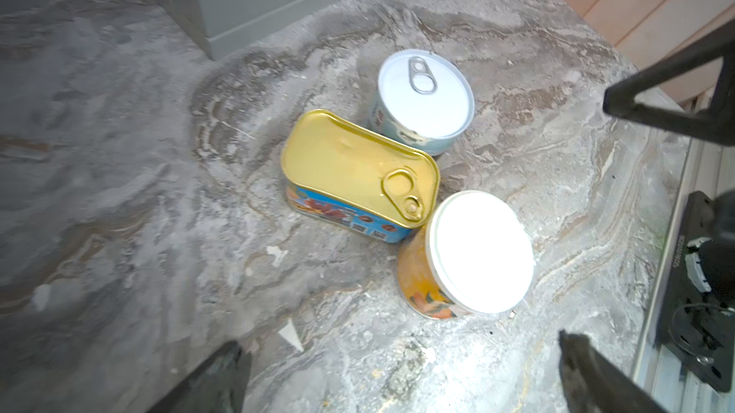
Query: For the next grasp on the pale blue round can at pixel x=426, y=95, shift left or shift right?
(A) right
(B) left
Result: (A)
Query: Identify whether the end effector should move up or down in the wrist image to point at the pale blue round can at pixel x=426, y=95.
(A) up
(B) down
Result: (A)
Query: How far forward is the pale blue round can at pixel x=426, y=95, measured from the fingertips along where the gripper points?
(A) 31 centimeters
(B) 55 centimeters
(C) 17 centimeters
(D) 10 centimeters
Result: (C)
